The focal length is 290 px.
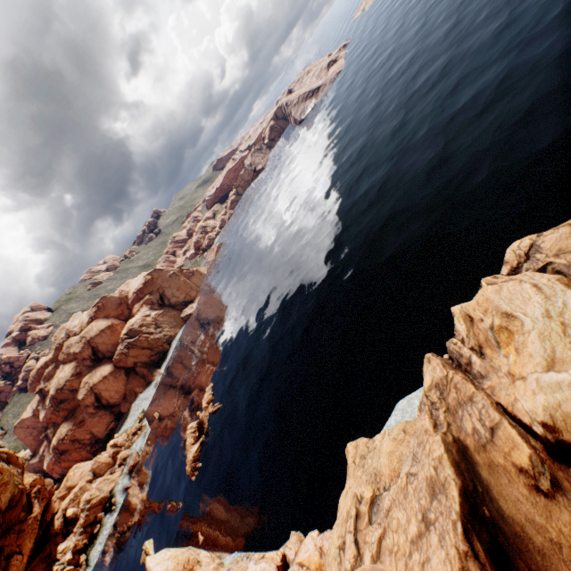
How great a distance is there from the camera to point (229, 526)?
35875 millimetres

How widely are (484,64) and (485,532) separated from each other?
61730mm

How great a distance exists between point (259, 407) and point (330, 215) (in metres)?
39.2

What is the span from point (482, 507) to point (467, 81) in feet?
196

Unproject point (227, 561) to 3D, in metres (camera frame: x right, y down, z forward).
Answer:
(-6.67, 32.01, 33.09)

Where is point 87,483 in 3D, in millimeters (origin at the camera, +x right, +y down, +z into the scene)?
(-47718, 47718, 68938)

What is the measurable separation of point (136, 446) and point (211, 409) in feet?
122

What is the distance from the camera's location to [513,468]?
29.7 feet

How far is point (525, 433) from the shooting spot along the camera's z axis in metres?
8.91

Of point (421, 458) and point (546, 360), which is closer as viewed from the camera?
point (546, 360)

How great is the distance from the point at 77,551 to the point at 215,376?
4865 cm

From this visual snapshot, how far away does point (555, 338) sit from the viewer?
876cm

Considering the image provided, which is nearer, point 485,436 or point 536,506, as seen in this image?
point 536,506

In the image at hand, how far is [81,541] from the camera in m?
62.6

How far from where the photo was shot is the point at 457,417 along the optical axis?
12.3 m

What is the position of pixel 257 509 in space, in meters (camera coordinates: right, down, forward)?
(-3.33, 26.62, 33.88)

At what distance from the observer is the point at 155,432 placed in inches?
2825

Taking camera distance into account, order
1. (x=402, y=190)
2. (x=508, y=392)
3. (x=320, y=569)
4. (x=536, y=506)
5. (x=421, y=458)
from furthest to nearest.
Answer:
(x=402, y=190), (x=320, y=569), (x=421, y=458), (x=508, y=392), (x=536, y=506)

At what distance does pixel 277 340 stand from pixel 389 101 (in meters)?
61.1

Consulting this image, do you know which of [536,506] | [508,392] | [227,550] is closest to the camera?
[536,506]

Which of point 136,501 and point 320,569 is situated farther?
point 136,501

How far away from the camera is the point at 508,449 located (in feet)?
30.3

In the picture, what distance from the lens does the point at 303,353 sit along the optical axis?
1674 inches
